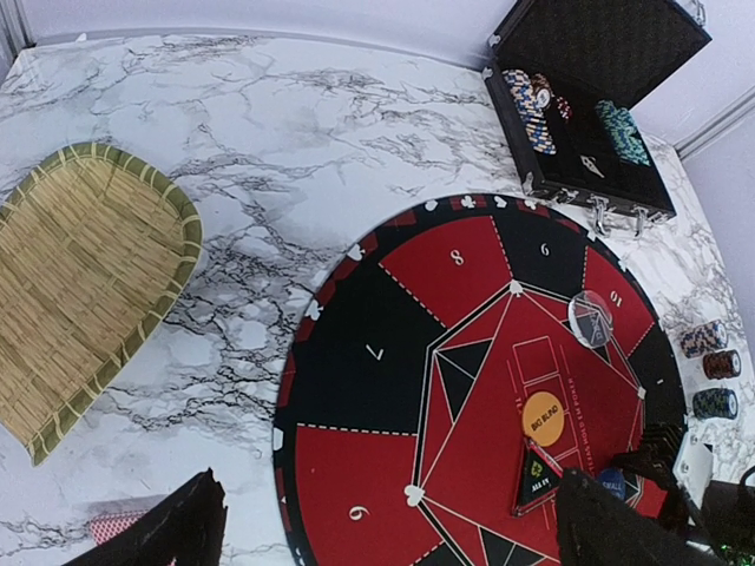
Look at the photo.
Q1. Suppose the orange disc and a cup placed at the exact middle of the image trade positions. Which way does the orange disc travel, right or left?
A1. left

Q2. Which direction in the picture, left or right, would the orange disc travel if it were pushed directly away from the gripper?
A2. right

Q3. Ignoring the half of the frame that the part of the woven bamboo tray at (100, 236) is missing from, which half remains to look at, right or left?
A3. left

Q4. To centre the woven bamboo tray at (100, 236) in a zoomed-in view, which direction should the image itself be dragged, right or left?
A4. right

